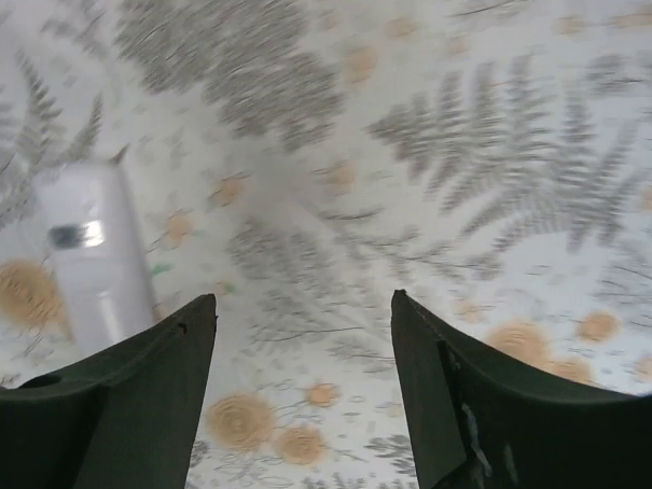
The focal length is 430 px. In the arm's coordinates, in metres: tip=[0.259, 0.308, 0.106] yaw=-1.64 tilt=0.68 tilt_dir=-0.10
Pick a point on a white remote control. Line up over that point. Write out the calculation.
White remote control: at (102, 277)
Going straight down, the gripper lands at: (302, 252)
Gap right in the picture ~ -0.103 m
Gap up in the picture ~ -0.008 m
Picture right, in the arm's axes = (cos(yaw), sin(yaw)) = (cos(-1.64), sin(-1.64)) = (-0.069, -0.998)
Picture up, in the arm's axes = (-sin(yaw), cos(yaw)) = (0.998, -0.069)
Move = gap right * picture right + gap up * picture up = -0.103 * (-0.069, -0.998) + (-0.008) * (0.998, -0.069) = (-0.001, 0.103) m
New position = tip + move = (0.259, 0.308) + (-0.001, 0.103) = (0.258, 0.411) m
Length of the move = sqrt((-0.001)**2 + 0.103**2) = 0.103 m
Lined up before the move (within 0.02 m)? 0.103 >= 0.02, so no
